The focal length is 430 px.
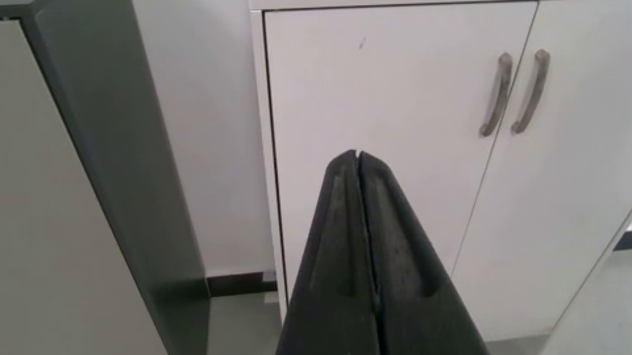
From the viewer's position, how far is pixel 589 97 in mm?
439

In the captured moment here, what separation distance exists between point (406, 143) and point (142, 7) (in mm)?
408

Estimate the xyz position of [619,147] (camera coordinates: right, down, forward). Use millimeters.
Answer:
(347, -34, 490)

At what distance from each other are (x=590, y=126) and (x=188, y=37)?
20.66 inches

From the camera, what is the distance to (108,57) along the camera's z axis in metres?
0.481

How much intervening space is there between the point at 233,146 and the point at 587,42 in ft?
1.751

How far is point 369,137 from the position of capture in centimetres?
43.6

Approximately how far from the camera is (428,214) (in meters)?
0.530

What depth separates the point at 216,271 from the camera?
0.964 m

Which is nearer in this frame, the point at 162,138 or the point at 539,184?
the point at 539,184

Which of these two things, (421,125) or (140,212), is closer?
(421,125)

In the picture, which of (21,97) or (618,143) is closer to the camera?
(21,97)

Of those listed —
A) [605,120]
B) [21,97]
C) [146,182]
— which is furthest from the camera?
[146,182]

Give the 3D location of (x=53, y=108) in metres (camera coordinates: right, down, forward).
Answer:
(-0.225, -0.059, 0.376)

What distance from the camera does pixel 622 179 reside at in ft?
1.722

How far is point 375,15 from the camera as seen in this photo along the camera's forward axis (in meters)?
0.355

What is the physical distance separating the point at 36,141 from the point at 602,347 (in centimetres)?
108.8

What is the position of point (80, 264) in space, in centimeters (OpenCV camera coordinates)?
(-27.5, 10.3, 51.1)

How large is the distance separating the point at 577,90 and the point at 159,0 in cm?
52.0

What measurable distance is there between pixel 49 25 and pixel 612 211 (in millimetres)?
662

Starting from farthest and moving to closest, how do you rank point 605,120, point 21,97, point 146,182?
point 146,182 → point 605,120 → point 21,97

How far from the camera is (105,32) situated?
1.567ft

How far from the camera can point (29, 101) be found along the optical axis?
37.1 cm
